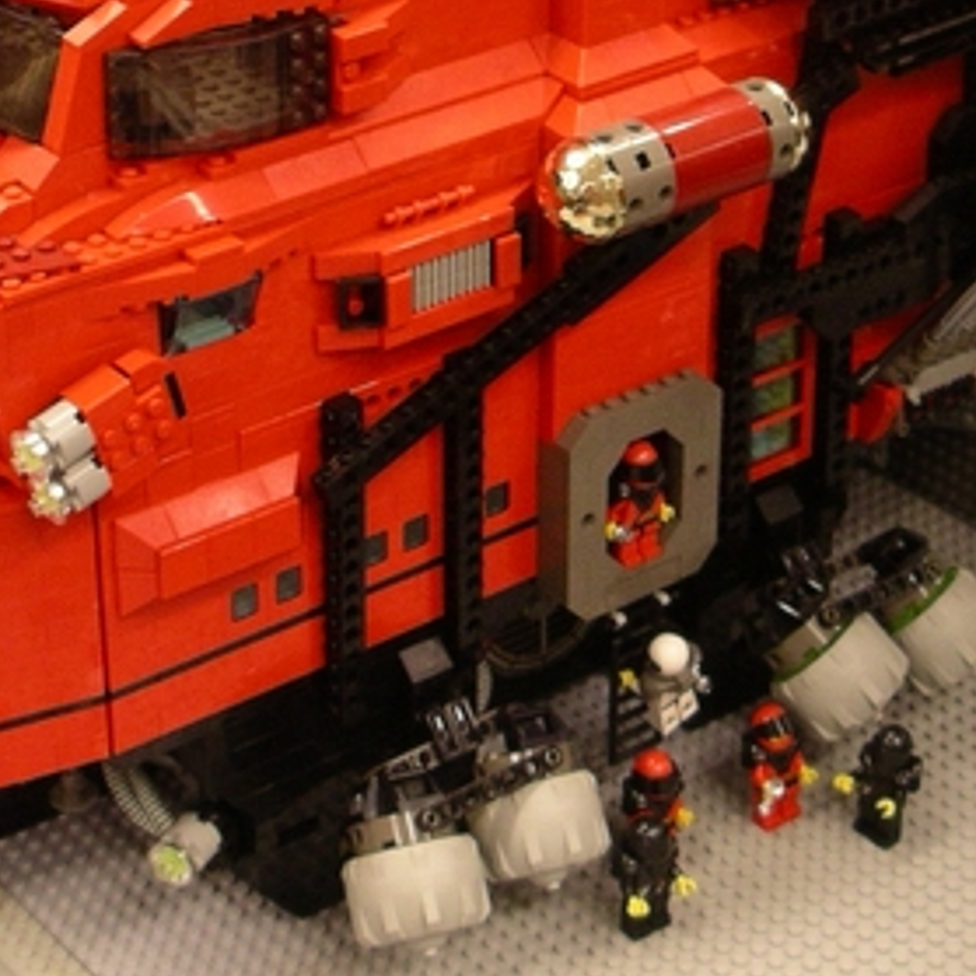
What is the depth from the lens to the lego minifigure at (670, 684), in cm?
96.7
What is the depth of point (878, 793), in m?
1.00
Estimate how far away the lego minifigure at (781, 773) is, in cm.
101.9
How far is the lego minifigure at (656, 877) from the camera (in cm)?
96.6
